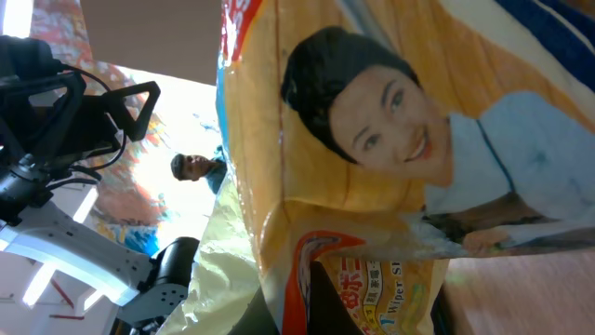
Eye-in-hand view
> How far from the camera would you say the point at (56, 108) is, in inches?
10.6 in
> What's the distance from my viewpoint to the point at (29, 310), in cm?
287.1 cm
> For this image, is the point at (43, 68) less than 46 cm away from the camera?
Yes
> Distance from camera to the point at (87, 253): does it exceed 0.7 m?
No
